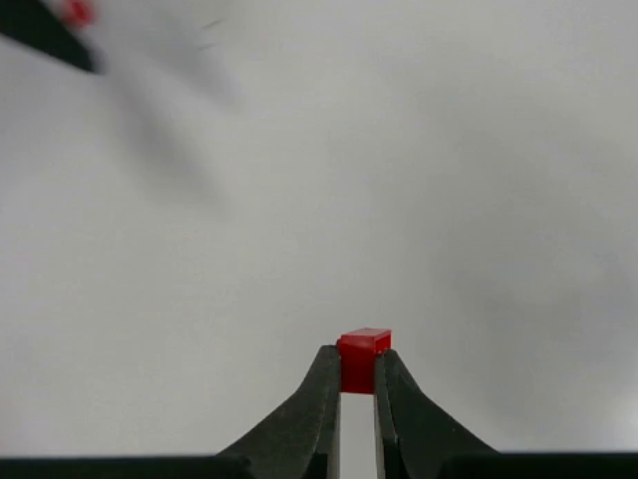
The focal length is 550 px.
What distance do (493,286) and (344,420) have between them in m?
0.134

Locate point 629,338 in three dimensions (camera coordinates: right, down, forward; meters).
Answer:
(0.173, 0.055, 0.284)

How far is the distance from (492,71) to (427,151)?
0.062 m

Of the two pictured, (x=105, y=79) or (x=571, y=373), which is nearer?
(x=571, y=373)

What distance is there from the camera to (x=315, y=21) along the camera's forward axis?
395mm

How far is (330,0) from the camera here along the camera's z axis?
1.281 feet

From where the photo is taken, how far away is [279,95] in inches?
15.88

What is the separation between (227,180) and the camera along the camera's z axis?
1.372ft

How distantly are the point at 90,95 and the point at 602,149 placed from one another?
410 mm

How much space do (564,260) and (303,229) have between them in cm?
17.4

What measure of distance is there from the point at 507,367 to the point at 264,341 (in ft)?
0.561

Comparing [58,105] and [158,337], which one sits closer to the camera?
[158,337]

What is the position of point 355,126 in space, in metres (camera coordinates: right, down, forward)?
(0.025, -0.076, 0.373)

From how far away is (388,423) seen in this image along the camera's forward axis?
0.312ft

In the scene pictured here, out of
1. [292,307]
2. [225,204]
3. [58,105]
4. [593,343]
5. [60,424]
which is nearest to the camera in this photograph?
[593,343]

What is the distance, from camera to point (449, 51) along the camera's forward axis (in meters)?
0.347

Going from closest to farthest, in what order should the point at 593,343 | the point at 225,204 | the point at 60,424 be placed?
the point at 593,343 < the point at 225,204 < the point at 60,424

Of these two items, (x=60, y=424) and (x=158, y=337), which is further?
(x=60, y=424)

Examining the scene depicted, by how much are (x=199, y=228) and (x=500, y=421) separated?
0.258 m

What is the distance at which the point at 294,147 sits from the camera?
394mm

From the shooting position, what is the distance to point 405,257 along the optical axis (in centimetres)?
34.8

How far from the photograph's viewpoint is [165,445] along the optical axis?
0.424m

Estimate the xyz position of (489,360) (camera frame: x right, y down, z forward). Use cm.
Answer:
(10.3, 7.4, 31.8)
